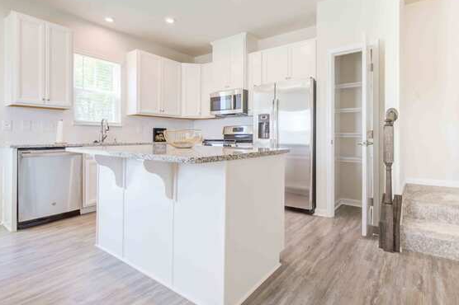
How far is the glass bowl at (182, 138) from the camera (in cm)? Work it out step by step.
Edges: (164, 137), (201, 137)
Real span ~ 28.7 cm
Span in the image = 201 - 164 = 37 px
Focal length ~ 250 px
Depth = focal length * real span / span in the image = 250 * 28.7 / 37 = 193.9 cm
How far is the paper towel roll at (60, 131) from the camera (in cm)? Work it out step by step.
Edges: (60, 119), (59, 143)
Real span ~ 29.9 cm
Span in the image = sqrt((60 - 59)**2 + (143 - 119)**2) = 24 px
Depth = focal length * real span / span in the image = 250 * 29.9 / 24 = 311.5 cm
